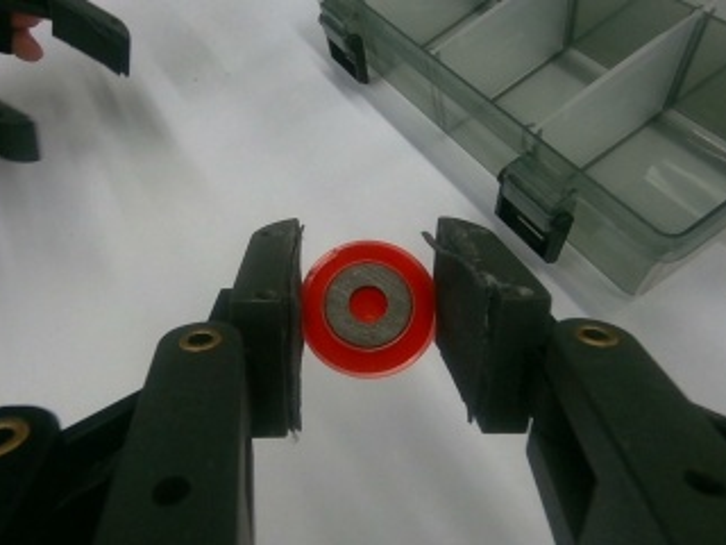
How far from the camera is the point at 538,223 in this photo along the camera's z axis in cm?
15.5

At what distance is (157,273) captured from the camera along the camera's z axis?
212 millimetres

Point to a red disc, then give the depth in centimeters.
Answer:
(368,341), 9.2 centimeters

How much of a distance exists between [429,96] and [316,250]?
7.4cm

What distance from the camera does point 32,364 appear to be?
0.207 metres

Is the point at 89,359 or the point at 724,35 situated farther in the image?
the point at 89,359

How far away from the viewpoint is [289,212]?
20.8 cm

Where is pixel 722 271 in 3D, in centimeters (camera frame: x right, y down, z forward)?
(11.1, 0.0, 15.9)

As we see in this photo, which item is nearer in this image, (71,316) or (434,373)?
(434,373)

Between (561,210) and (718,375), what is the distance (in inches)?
2.53

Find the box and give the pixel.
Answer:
[647,69]

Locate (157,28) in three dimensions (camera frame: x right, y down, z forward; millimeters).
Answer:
(-127, -150, 295)

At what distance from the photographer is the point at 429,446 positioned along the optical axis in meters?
0.155

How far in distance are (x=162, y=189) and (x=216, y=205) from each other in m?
0.035

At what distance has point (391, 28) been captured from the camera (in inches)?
7.08

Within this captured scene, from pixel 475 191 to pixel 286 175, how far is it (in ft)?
0.268

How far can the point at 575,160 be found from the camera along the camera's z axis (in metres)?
0.176

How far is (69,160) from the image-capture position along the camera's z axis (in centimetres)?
26.2

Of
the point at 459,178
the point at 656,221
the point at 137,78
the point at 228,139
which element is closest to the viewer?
the point at 656,221
